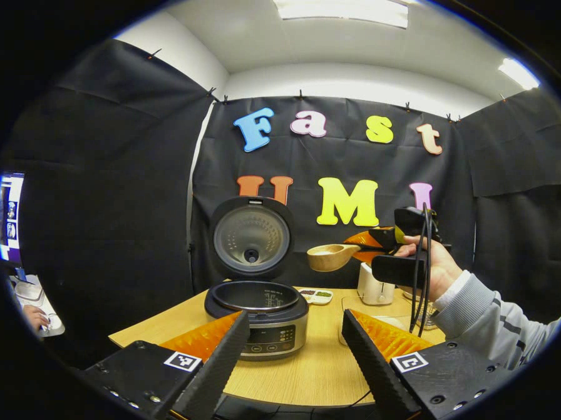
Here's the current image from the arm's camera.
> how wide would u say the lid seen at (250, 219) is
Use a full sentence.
For the lid seen at (250, 219), the width is 208 mm.
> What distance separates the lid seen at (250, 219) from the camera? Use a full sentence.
The lid seen at (250, 219) appears at a camera distance of 481 mm.
